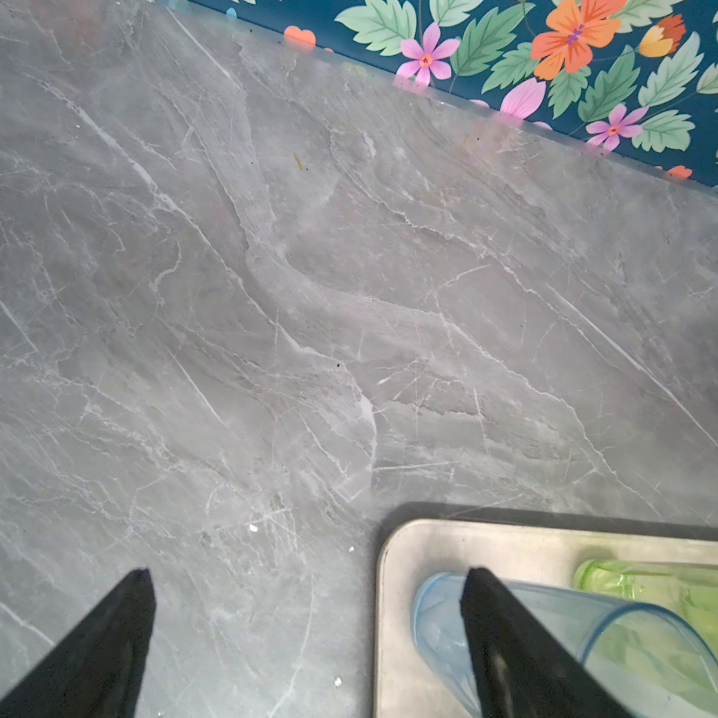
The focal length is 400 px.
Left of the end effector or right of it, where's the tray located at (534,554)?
right
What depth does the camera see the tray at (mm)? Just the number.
312
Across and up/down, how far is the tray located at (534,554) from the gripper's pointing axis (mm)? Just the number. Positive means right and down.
174, 177
